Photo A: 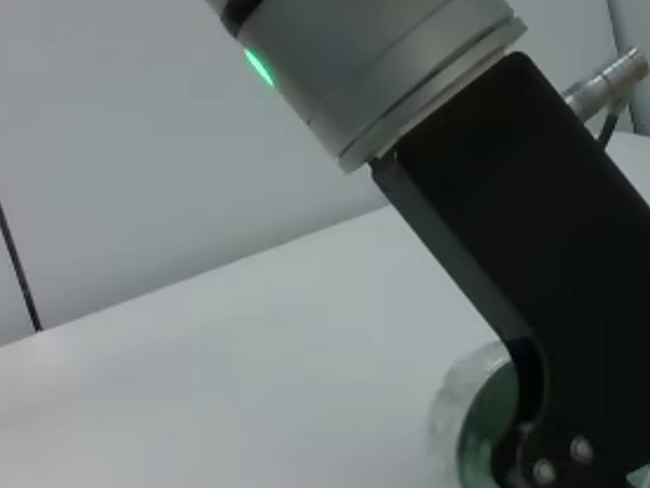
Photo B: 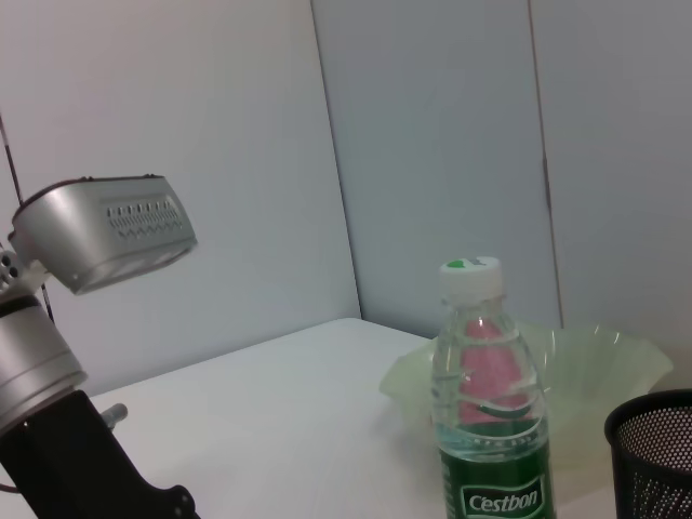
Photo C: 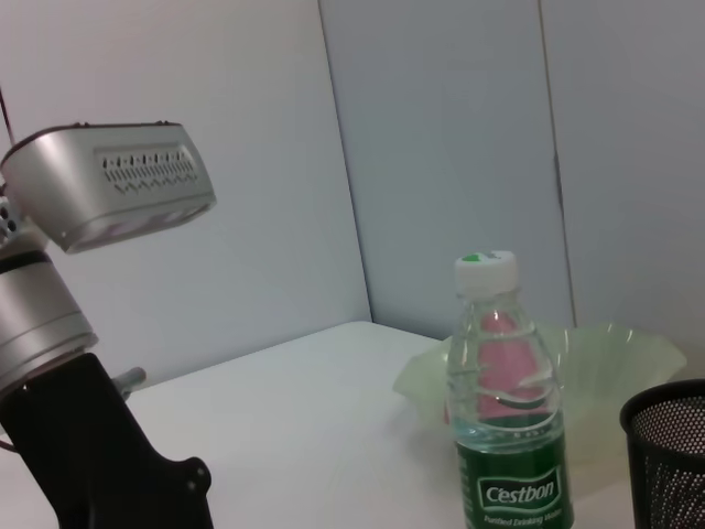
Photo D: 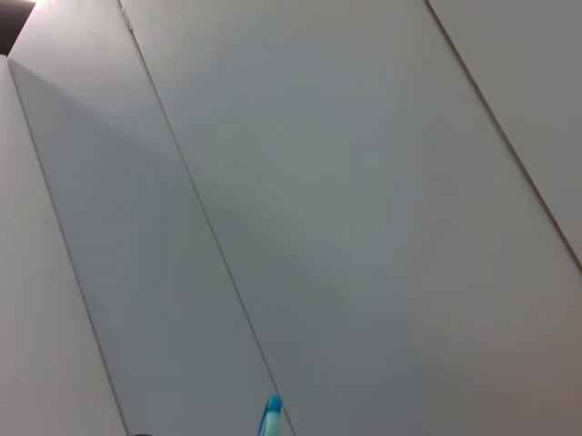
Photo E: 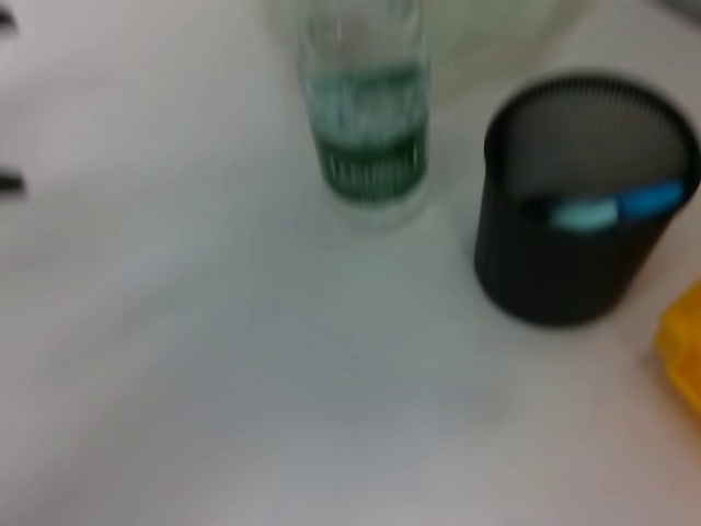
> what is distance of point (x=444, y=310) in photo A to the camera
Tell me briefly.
69.9 cm or so.
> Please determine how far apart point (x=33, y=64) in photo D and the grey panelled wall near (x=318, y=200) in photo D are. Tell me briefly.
About 74.6 cm, straight-line.
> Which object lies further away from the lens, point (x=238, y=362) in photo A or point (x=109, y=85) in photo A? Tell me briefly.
That's point (x=109, y=85) in photo A.
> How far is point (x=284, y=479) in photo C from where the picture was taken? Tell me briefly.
Roughly 54.0 cm from the viewpoint.
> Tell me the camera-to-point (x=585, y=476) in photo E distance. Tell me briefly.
It's about 30.0 cm away.
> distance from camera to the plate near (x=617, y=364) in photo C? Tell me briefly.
The camera is 56.8 cm from the plate near (x=617, y=364) in photo C.
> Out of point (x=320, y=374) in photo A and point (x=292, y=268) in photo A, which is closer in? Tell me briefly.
Point (x=320, y=374) in photo A, I think.
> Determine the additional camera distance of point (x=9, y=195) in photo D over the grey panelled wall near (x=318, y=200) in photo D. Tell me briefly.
It's 37.7 cm deeper.
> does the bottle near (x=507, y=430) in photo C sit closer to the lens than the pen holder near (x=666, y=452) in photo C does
no
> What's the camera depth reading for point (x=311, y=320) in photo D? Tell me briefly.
Roughly 66.7 cm.
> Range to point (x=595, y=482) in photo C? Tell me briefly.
45.9 cm from the camera.
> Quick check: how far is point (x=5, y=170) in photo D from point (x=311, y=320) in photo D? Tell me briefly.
About 70.5 cm.
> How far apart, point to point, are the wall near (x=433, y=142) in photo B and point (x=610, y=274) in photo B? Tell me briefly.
The distance is about 26.4 cm.
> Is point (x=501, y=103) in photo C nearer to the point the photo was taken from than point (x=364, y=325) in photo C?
yes
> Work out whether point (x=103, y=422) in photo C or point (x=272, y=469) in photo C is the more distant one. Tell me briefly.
I'd go with point (x=272, y=469) in photo C.
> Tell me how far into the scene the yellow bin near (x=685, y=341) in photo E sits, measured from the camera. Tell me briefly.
It's 27.0 cm away.
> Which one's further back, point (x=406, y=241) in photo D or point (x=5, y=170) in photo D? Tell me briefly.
Point (x=5, y=170) in photo D is the farther one.
